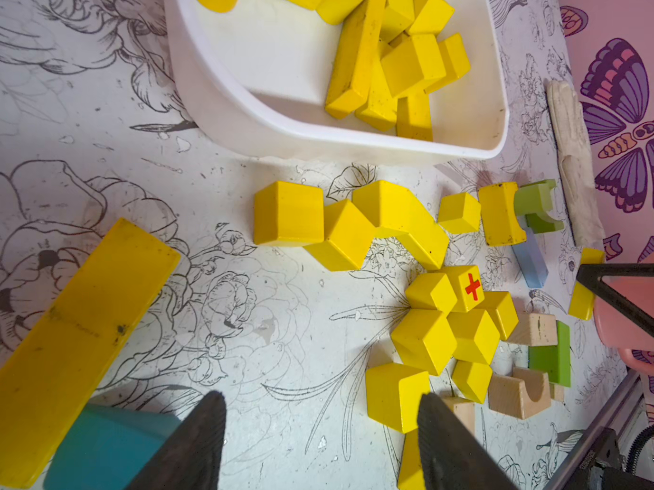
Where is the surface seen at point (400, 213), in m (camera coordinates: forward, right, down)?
(0.218, 0.049, -0.021)

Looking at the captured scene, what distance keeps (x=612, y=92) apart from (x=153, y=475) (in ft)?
2.641

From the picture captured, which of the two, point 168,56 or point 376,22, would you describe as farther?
point 376,22

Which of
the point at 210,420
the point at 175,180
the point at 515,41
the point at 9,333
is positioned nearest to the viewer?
the point at 210,420

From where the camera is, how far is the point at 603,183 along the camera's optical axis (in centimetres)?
59.4

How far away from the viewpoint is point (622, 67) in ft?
1.820

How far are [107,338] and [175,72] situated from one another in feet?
0.374

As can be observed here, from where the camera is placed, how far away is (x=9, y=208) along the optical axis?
4.93 inches

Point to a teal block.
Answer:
(107, 448)

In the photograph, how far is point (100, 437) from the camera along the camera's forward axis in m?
0.126

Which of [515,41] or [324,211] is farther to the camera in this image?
[515,41]

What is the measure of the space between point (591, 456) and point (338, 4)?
21.56 inches

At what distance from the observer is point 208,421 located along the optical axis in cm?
8.6

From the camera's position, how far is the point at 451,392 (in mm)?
275

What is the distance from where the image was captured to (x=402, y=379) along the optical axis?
0.202 meters

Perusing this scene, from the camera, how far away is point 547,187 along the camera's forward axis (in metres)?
0.364

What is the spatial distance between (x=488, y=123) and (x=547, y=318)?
8.01 inches

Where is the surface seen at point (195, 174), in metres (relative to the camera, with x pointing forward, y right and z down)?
(0.168, -0.070, -0.035)
